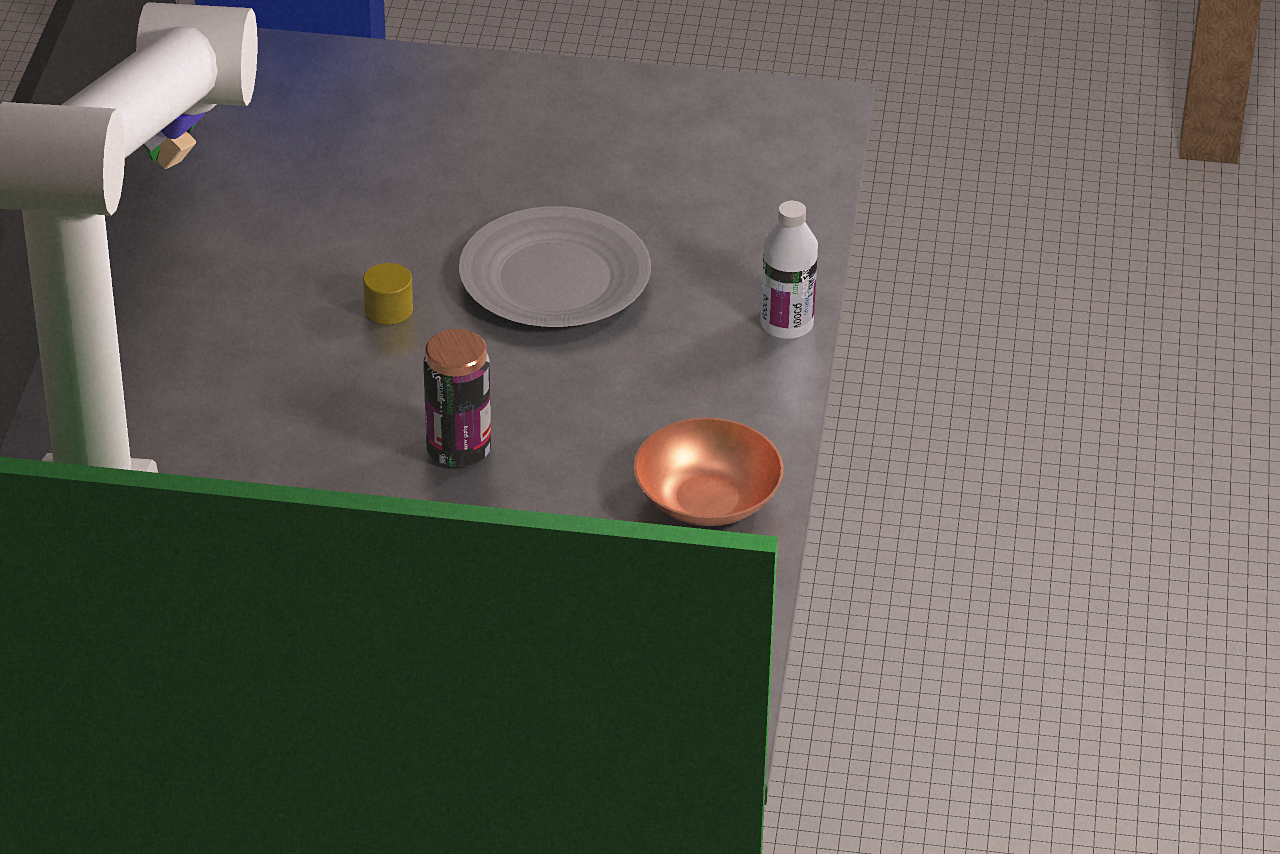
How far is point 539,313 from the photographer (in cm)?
411.4

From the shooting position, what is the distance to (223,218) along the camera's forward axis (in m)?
4.249

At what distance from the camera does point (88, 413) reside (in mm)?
3464

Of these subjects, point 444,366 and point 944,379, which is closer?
point 444,366

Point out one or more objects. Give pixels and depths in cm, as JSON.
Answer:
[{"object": "bowl", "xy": [708, 470], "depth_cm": 392.5}, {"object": "bottle", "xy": [789, 274], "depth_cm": 403.8}]

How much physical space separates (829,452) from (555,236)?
104.3 cm

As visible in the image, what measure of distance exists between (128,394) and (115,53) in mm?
476

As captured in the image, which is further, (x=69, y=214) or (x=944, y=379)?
(x=944, y=379)

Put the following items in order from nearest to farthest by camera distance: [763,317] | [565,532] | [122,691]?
[565,532] < [122,691] < [763,317]

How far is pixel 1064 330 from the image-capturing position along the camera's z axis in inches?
211.50

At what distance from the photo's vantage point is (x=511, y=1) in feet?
19.637

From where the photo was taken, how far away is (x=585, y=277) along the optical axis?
416.9 cm

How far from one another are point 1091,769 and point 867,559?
1.553ft

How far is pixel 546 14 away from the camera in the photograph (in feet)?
19.550

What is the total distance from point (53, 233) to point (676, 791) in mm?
760

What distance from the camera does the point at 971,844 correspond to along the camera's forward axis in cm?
461.2

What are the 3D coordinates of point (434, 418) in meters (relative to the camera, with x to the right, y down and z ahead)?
(-0.218, -0.009, 3.890)

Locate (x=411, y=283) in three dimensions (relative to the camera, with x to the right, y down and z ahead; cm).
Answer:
(-25.6, -16.0, 409.9)
